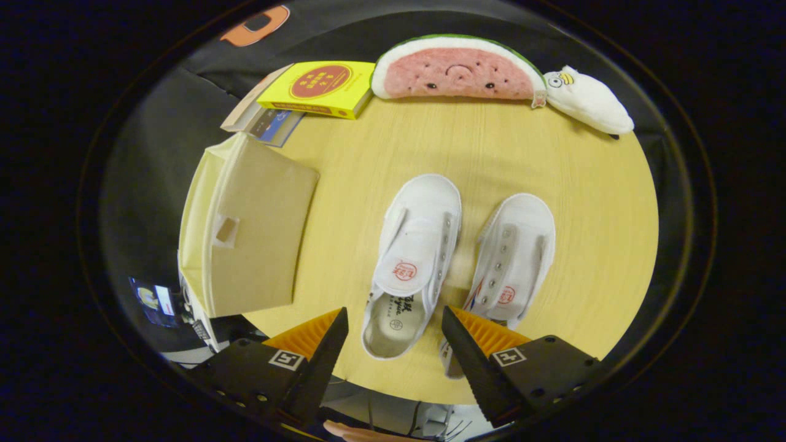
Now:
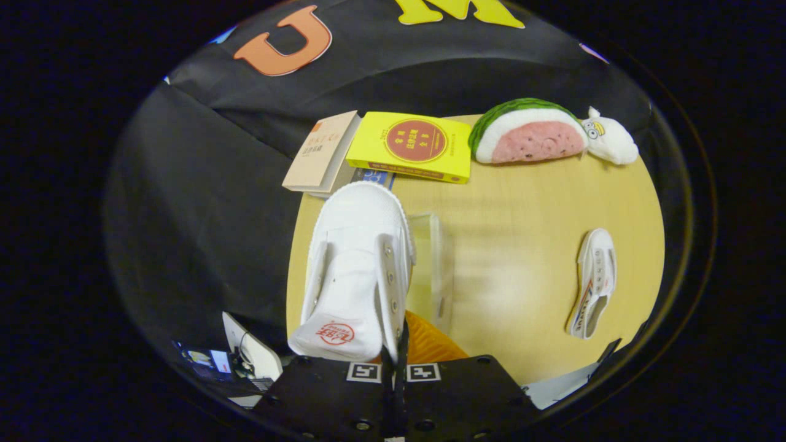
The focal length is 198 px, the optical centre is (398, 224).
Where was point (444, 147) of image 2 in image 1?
[342, 84]
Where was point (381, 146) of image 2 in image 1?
[287, 88]
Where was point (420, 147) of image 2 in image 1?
[319, 86]
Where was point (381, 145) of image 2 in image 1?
[287, 88]
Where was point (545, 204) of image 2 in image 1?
[449, 147]
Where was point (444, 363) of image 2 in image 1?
on the gripper
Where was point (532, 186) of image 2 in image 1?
[439, 125]
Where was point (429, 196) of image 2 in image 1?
[318, 134]
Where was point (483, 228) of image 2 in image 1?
[351, 168]
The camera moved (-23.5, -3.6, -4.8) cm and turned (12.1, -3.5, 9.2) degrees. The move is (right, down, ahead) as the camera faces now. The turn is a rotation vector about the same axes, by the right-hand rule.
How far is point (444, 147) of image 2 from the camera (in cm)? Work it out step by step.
Same point in image 1: (342, 84)
Lens distortion: too large to triangulate
Depth by eye: about 39.0 cm
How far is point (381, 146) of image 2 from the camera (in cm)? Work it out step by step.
Same point in image 1: (287, 88)
Lens distortion: too large to triangulate
Depth by eye: about 39.9 cm
